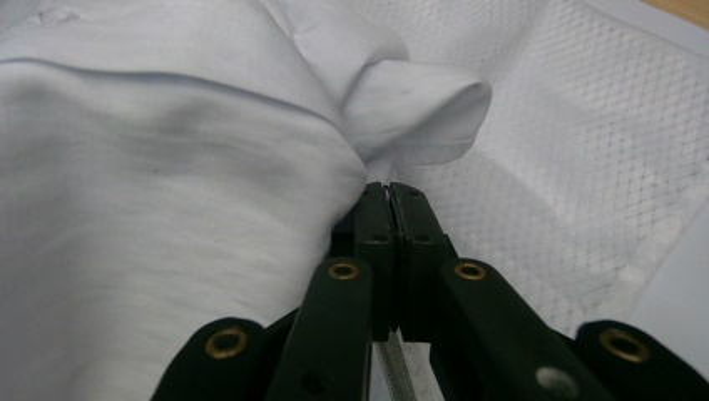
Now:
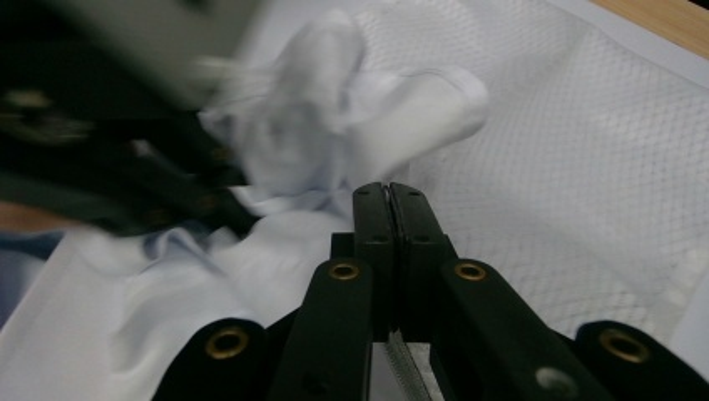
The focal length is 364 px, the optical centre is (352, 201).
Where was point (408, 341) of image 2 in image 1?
on the gripper
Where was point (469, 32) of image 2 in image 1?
[426, 3]
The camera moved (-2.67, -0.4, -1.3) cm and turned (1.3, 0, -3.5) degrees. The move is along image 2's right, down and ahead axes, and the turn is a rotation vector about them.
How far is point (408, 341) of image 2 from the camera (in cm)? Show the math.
Same point in image 1: it moves with the camera, so can't triangulate
Depth ~ 8.5 cm
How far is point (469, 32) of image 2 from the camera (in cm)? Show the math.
Same point in image 1: (426, 3)
Lens distortion: small
Corrected for the turn = (426, 3) rotated by (-1.3, 0, 3.5) degrees = (437, 18)
Disparity in x = 437 - 469 = -32 px
Pixels from centre = 437 - 352 = 85 px
Depth = (focal length * move right - pixels from centre * move ahead) / disparity = (364 * (-2.67) - 85 * (-1.3)) / (-32) = (-971.88 - (-110.5)) / (-32) = -861.38 / (-32) = 26.9 cm
